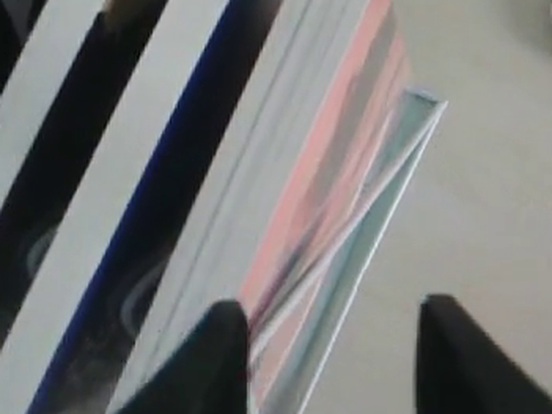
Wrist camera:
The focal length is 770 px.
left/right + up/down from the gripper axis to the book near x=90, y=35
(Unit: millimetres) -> Left: 52 millimetres and up: 36 millimetres
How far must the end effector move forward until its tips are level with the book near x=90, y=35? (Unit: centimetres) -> 6.6 centimetres
